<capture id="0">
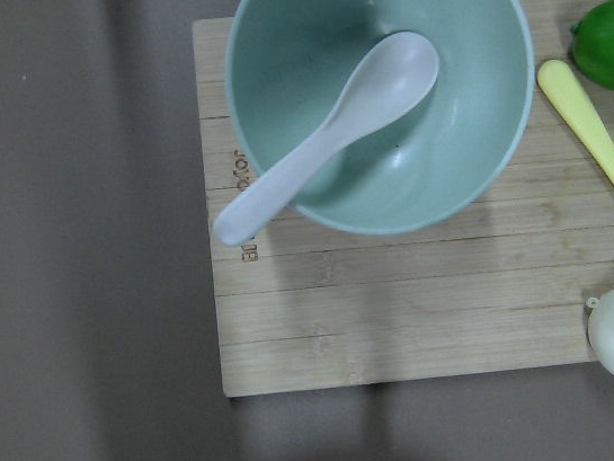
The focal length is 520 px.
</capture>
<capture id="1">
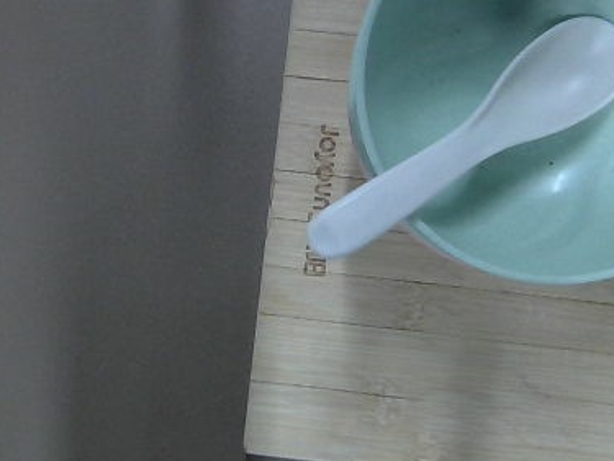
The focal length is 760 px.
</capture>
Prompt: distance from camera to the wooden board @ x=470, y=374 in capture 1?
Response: About 13.8 inches

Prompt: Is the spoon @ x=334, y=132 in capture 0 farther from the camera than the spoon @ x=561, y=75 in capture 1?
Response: No

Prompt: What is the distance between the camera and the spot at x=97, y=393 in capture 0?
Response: About 13.4 inches

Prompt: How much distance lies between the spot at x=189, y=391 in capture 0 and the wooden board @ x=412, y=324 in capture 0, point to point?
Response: About 5.9 inches

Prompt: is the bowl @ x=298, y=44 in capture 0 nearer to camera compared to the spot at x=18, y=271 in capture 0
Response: Yes

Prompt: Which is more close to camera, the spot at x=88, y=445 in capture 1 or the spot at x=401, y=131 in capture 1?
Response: The spot at x=401, y=131 in capture 1

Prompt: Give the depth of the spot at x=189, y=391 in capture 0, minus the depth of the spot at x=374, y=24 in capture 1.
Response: 3.7 inches

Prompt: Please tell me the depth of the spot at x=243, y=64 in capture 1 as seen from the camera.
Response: About 14.4 inches

